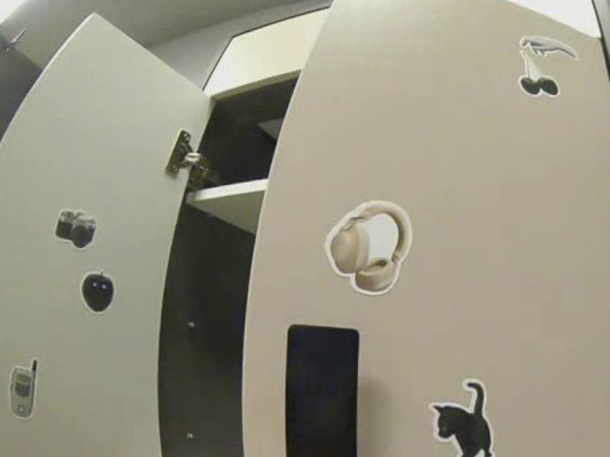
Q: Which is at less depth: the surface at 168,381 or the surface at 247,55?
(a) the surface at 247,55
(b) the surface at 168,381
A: (b) the surface at 168,381
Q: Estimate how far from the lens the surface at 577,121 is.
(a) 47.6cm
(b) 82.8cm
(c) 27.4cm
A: (c) 27.4cm
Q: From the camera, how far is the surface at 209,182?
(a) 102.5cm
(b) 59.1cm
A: (b) 59.1cm
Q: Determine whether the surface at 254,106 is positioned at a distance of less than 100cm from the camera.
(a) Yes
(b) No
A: (a) Yes
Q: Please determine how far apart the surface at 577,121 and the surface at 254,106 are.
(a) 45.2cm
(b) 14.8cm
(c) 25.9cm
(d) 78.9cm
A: (a) 45.2cm
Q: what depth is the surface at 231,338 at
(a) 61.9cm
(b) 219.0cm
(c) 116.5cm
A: (a) 61.9cm
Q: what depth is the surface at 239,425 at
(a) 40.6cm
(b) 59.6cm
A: (b) 59.6cm
